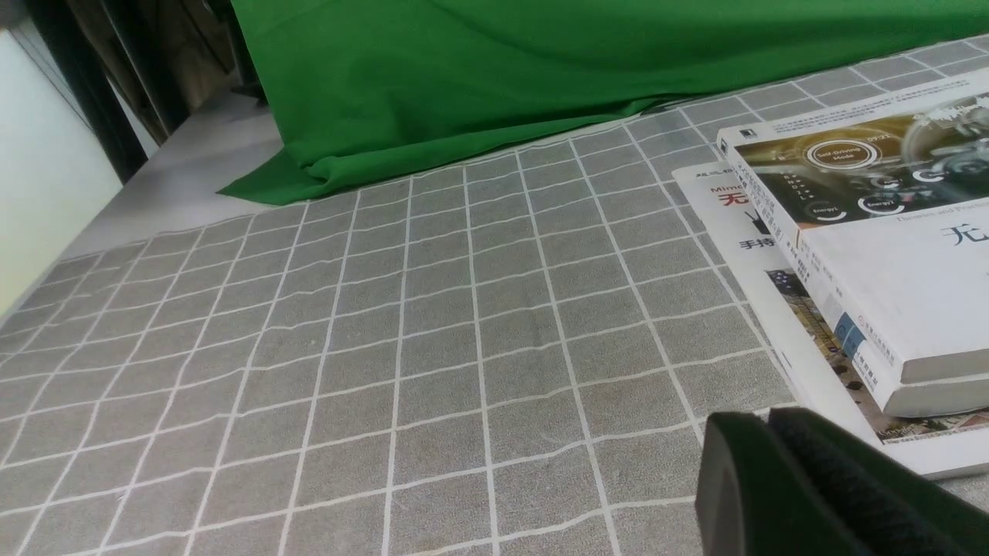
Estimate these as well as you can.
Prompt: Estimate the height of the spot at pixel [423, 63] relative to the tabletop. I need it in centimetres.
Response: 7.7 cm.

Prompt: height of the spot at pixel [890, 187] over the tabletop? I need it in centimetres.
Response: 3.6 cm.

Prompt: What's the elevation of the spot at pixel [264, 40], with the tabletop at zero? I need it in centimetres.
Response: 12.7 cm.

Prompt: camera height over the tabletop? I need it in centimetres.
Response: 24.0 cm.

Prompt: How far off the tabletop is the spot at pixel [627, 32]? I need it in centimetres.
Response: 6.3 cm.

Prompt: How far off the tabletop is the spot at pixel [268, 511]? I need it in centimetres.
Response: 0.0 cm.

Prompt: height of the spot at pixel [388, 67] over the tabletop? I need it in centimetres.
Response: 8.1 cm.

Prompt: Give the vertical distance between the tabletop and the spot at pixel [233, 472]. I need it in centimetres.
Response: 0.0 cm.

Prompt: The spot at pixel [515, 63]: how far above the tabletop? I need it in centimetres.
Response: 5.8 cm.

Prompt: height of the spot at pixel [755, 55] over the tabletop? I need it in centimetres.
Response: 1.9 cm.

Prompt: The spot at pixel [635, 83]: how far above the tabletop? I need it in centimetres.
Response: 2.1 cm.

